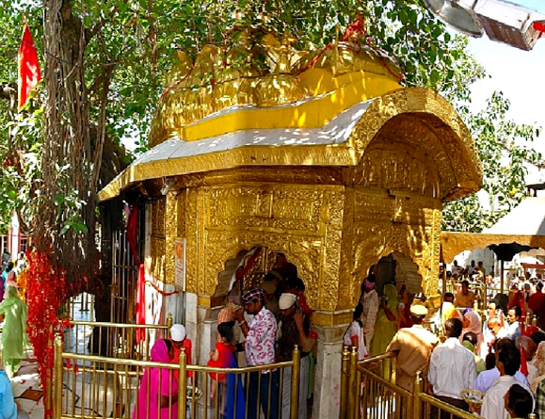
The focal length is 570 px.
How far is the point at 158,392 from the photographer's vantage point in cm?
513

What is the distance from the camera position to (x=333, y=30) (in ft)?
31.0

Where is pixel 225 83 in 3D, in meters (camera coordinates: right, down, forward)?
(-0.58, -1.54, 6.98)

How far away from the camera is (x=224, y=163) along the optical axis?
19.2ft

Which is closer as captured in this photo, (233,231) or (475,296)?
(233,231)

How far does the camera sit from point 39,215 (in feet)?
25.1

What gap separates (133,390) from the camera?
7529 mm

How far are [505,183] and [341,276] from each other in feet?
43.1

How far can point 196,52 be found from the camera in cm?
855

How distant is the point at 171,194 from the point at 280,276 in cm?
225

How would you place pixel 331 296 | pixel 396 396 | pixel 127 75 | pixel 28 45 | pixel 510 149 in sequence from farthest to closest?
pixel 510 149, pixel 127 75, pixel 28 45, pixel 331 296, pixel 396 396

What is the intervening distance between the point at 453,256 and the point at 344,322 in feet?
19.5

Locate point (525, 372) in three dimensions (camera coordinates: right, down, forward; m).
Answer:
(2.56, 1.65, 5.85)

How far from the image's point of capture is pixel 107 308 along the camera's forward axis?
31.4 ft

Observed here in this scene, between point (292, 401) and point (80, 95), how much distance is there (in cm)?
519

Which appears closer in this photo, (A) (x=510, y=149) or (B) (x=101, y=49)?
(B) (x=101, y=49)

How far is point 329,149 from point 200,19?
3619 millimetres

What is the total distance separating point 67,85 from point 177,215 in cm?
250

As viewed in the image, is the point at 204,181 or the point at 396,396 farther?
the point at 204,181

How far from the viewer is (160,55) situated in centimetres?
1019

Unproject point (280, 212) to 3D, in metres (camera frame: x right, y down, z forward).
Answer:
(0.08, 0.03, 6.16)

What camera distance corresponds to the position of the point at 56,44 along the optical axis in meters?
7.74

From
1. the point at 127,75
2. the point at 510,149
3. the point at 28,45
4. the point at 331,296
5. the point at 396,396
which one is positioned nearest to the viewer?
the point at 396,396
